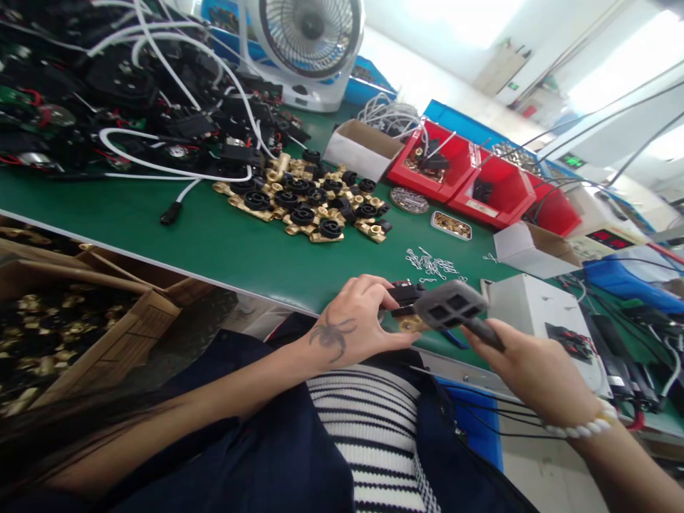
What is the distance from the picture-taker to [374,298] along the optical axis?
218 mm

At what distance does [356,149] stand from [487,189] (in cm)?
43.6

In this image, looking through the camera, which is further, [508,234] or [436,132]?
[436,132]

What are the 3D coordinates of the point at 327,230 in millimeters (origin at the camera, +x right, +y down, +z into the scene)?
(-20, -49, 327)

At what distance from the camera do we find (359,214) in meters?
0.388

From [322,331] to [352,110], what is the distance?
2.707 ft

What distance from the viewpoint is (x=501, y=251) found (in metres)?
0.489

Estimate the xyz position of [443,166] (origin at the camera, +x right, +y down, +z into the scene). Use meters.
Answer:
(0.252, -0.294, 0.557)

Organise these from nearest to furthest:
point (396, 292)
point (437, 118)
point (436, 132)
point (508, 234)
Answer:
point (396, 292)
point (508, 234)
point (436, 132)
point (437, 118)

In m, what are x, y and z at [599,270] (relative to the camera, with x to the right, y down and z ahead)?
(0.667, 0.050, 0.540)

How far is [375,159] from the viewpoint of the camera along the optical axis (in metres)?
0.455

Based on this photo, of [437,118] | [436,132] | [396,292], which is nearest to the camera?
[396,292]

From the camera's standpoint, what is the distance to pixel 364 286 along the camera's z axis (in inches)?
9.23

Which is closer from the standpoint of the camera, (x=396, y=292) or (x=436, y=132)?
(x=396, y=292)

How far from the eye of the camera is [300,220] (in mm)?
324

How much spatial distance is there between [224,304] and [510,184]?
0.964m

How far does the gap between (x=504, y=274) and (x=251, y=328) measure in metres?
0.570

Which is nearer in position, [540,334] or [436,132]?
[540,334]

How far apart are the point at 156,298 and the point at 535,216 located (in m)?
0.968

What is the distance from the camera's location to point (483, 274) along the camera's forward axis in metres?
0.433

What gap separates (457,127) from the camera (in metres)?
0.905

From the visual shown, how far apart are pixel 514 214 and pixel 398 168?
307 mm

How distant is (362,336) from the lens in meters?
0.198
